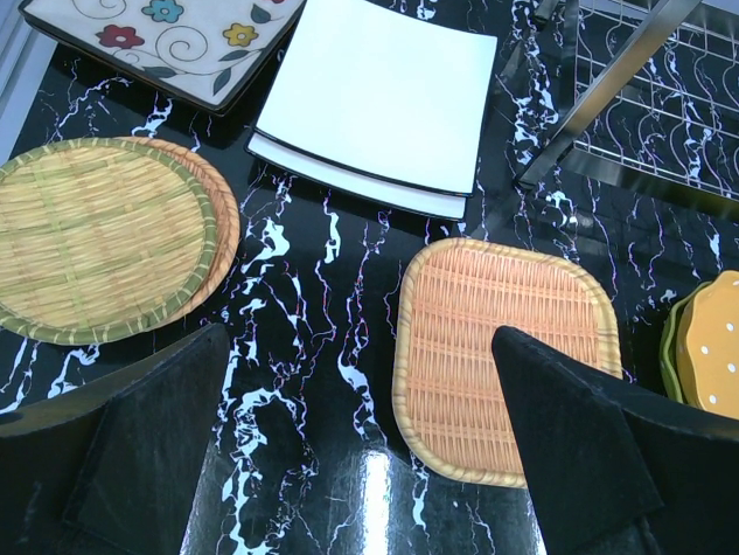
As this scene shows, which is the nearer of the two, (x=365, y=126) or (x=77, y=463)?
(x=77, y=463)

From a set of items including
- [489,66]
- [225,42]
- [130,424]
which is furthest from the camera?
[489,66]

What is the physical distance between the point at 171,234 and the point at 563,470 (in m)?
0.351

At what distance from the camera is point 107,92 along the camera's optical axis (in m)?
0.437

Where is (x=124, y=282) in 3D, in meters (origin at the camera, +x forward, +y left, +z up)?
(0.351, 0.190, -0.004)

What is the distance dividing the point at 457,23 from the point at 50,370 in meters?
0.565

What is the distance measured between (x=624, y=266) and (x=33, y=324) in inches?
20.77

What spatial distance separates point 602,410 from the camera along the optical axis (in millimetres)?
84

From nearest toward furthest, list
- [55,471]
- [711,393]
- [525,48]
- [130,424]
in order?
1. [55,471]
2. [130,424]
3. [711,393]
4. [525,48]

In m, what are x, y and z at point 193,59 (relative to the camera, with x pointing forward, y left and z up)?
(0.442, 0.172, 0.213)

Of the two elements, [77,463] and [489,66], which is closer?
[77,463]

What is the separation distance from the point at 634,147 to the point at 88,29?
0.597 metres

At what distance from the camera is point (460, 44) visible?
0.495 meters

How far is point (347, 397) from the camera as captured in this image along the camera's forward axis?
14.73 inches

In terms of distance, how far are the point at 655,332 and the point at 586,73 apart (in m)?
0.336

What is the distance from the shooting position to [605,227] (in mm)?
487

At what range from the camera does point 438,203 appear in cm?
43.0

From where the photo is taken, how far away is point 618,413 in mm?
81

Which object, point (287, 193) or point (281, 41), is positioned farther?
point (281, 41)

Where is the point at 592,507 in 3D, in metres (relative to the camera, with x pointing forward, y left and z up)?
(0.088, -0.044, -0.045)

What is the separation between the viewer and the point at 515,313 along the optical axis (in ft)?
1.314

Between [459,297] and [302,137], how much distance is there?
20.4 cm

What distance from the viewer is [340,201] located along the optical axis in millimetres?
440
